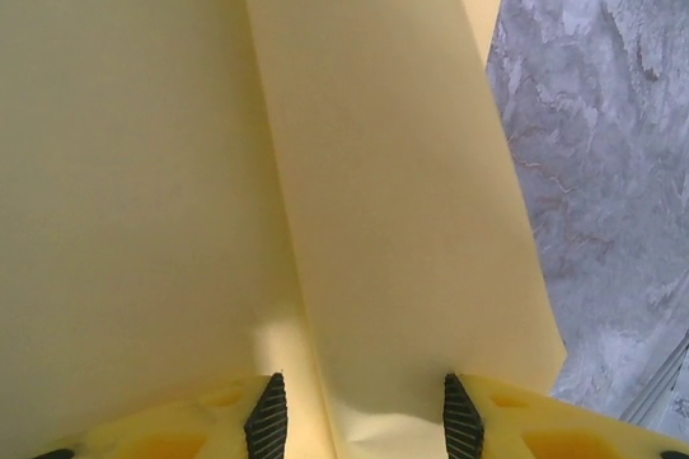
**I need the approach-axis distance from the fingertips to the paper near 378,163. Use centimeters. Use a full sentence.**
Looking down the gripper's axis, the fingertips are behind the paper near 378,163 by 2.5 centimeters.

